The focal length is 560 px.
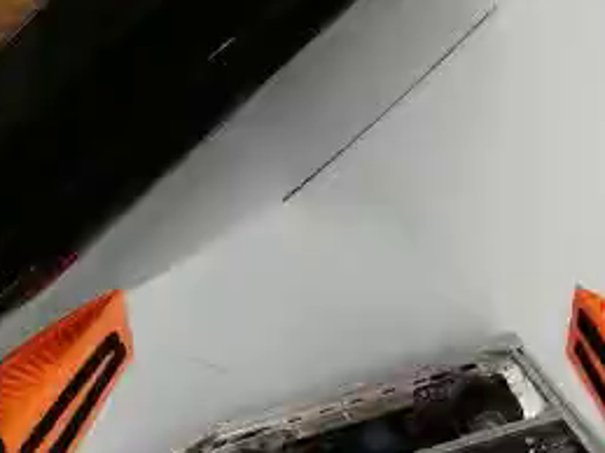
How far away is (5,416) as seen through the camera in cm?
13.0

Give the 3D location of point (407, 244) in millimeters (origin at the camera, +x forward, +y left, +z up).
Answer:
(909, -175, -29)

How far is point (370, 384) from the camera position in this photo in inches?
36.88

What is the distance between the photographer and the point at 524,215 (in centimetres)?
88.1

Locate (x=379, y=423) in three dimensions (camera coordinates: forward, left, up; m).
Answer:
(0.881, -0.122, -0.303)

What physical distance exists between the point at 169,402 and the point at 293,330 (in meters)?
0.247

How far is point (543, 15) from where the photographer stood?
2.744ft

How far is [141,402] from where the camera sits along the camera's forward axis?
99.7 cm

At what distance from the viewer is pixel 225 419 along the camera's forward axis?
0.983 meters

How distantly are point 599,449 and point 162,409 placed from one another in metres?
0.704

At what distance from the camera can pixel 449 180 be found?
888mm

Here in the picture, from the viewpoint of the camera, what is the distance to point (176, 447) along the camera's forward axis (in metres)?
0.997

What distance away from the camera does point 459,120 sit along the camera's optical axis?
0.874 m

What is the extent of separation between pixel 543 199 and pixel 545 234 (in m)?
0.057

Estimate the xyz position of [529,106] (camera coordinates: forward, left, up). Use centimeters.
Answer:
(85.8, -36.4, 19.1)

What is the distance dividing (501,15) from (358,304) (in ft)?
1.713
